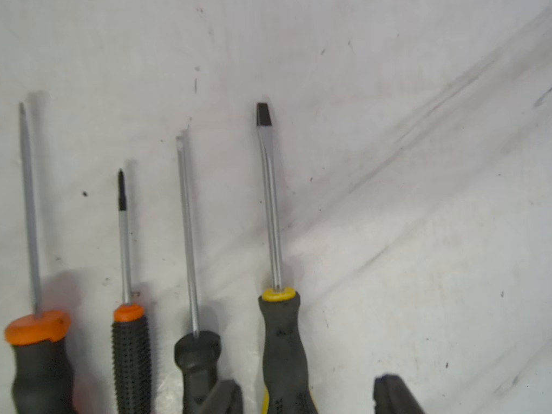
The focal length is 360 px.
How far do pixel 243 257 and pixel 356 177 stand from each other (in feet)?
0.200

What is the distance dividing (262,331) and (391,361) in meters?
0.065

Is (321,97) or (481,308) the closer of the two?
(321,97)

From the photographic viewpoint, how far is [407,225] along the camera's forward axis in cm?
17.0

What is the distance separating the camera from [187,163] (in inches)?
6.08

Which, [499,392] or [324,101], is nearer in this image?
[324,101]

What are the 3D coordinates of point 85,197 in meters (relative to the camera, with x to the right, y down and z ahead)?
(-0.074, -0.004, 0.151)

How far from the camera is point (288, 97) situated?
0.156 metres

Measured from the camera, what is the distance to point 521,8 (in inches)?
6.52

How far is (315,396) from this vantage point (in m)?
0.173

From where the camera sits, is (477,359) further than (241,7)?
Yes

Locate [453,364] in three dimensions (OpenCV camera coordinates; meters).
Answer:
(0.091, 0.074, 0.180)

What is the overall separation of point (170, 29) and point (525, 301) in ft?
0.688

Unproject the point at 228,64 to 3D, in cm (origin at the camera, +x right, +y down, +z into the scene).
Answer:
(-1.9, -5.6, 15.2)

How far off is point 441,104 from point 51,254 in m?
0.178

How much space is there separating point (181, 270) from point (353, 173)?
8.5 cm

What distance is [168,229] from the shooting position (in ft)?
0.513

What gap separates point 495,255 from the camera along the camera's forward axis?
17.7cm

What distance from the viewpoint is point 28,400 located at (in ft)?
0.454

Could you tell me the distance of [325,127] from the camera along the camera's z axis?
0.160 metres

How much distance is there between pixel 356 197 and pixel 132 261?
3.89 inches
